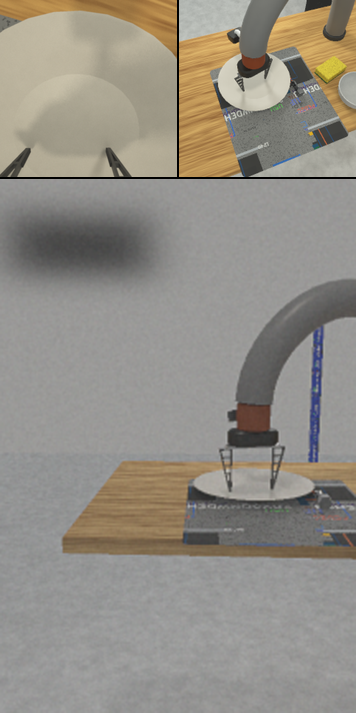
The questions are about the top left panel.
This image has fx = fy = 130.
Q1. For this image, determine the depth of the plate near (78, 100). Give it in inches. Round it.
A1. 5 inches

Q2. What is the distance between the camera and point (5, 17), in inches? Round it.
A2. 5 inches

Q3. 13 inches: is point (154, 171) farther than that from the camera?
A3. no

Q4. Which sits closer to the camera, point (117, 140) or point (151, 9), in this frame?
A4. point (151, 9)

